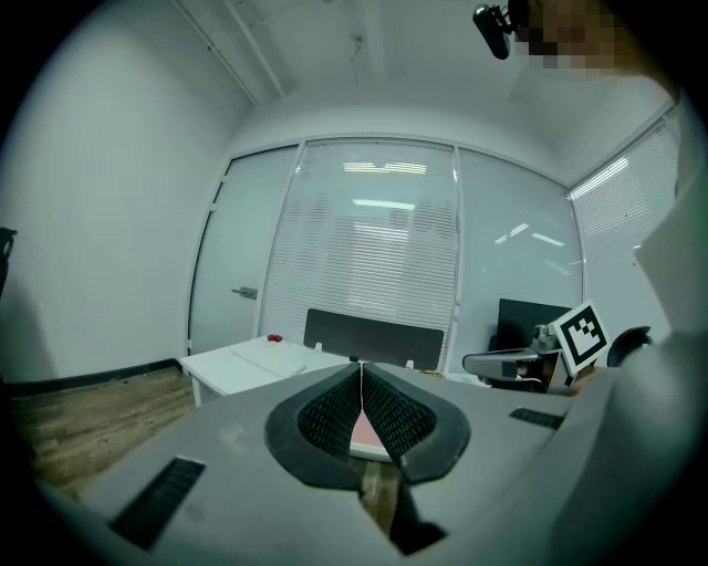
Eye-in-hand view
Where along the depth axis is the spot at pixel <471, 203>, counting from the camera? [millimeters]
~914 mm.

Where along the depth axis is the spot at pixel <206, 244>, counting from the camera? [millimeters]
~1215 mm.

Where along the depth axis is the spot at pixel <414, 282>, counting from the camera? [millimeters]
~928 mm.

Where along the depth axis is the spot at pixel <373, 171>, counting from the camera? [millimeters]
~1040 mm.

Where along the depth axis is the spot at pixel <254, 276>, counting from the camera? [millimeters]
~1087 mm.

